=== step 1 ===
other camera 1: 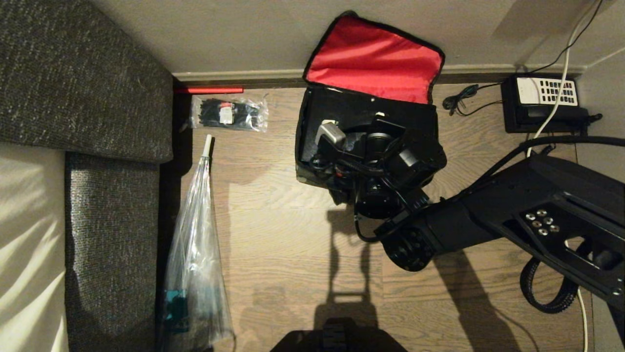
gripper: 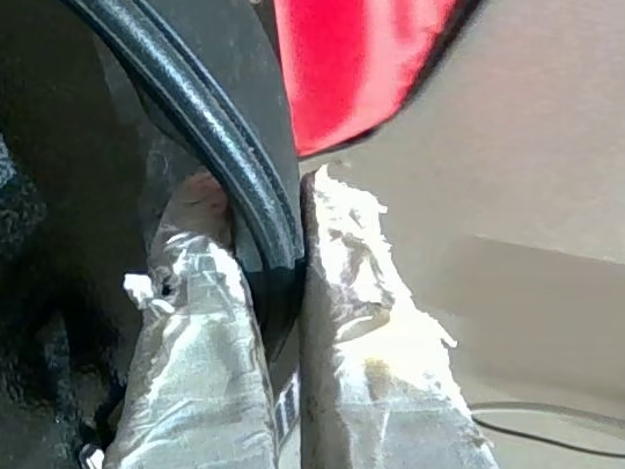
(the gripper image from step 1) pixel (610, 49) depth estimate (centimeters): 31.4
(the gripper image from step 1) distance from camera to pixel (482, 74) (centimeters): 34.9
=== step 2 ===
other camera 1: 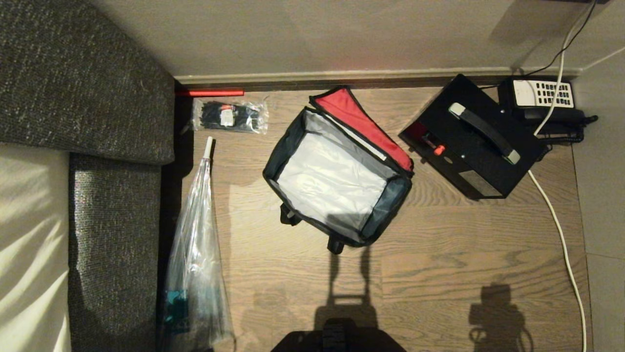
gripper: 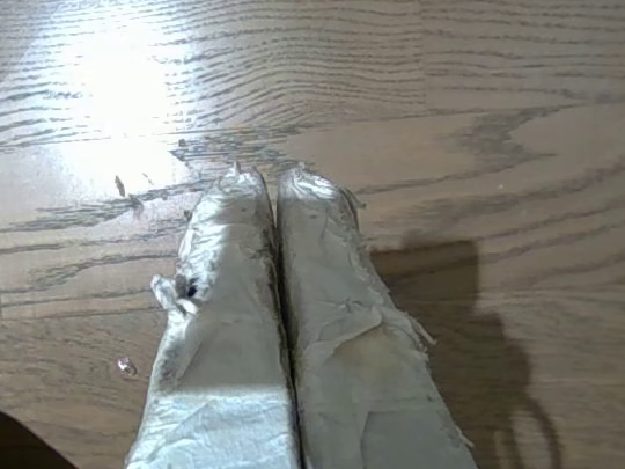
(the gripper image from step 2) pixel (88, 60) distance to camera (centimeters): 53.8
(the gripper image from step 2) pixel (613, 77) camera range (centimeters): 56.8
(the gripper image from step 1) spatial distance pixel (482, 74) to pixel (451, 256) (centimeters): 14.2
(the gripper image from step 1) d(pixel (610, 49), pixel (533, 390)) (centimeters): 28.9
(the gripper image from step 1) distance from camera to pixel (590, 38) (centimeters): 31.3
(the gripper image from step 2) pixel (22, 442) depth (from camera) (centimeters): 55.2
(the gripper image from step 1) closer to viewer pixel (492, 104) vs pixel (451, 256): pixel (492, 104)
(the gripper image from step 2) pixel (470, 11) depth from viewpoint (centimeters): 55.9
